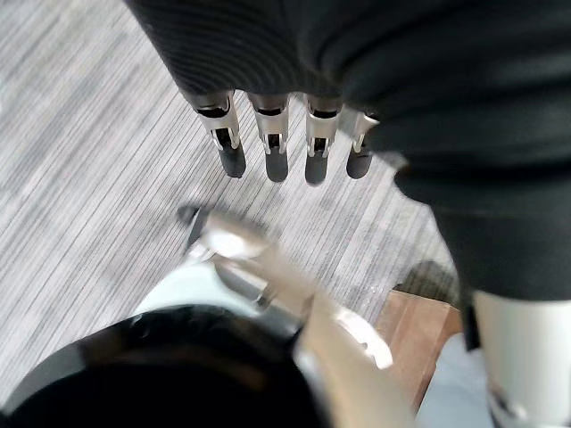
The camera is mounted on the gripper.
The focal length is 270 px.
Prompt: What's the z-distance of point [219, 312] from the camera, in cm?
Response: 23.4

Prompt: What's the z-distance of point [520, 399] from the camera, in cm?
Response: 7.7

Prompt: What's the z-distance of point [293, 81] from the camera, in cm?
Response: 8.3

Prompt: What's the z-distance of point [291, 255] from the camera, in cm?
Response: 59.9

